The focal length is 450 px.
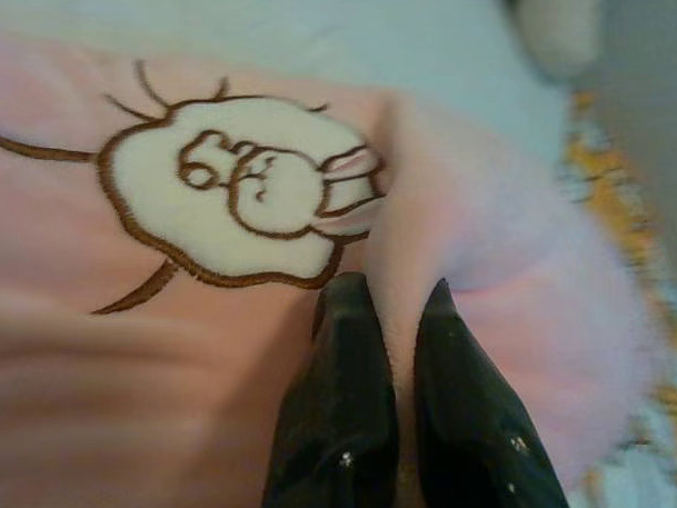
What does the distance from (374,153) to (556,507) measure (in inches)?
4.10

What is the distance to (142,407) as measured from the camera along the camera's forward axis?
0.085 metres

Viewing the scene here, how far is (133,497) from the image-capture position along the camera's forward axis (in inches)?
3.21

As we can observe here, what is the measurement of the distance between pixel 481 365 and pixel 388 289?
1.9 cm

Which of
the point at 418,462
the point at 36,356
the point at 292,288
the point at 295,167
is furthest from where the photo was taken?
the point at 295,167

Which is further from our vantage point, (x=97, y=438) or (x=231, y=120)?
(x=231, y=120)

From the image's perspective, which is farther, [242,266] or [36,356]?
[242,266]

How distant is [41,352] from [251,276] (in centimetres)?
4.3

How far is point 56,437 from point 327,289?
2.16 inches

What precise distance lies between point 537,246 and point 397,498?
86 millimetres

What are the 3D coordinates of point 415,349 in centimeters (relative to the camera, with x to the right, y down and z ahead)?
(1.2, 1.5, 7.0)

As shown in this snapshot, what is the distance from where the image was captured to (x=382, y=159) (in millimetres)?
137

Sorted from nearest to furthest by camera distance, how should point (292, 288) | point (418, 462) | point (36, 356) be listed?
point (418, 462)
point (36, 356)
point (292, 288)

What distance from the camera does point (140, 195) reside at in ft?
0.361

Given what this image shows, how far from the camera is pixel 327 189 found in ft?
0.423

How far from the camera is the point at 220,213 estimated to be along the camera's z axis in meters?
0.116

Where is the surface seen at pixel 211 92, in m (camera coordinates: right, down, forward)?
(-0.039, -0.050, 0.142)

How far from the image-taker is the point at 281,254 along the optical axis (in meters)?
0.112

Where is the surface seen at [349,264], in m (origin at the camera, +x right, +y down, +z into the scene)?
(0.003, 0.003, 0.113)

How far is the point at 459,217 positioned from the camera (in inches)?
4.09

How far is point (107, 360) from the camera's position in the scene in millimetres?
86

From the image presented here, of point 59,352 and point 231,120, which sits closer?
point 59,352
